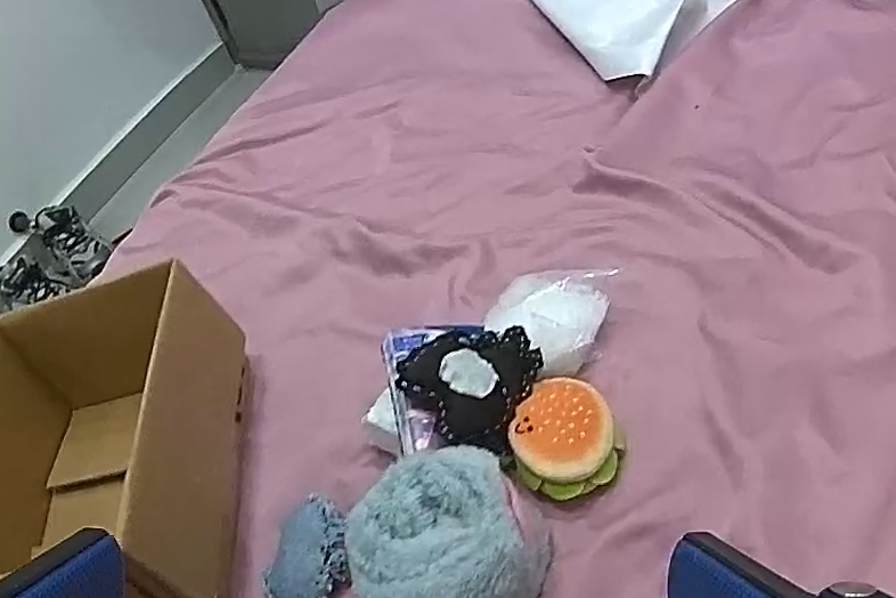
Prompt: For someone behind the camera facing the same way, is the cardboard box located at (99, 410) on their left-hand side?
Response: Yes

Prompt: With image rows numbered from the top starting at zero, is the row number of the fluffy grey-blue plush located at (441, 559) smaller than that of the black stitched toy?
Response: No

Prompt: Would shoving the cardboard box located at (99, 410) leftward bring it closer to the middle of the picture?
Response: No

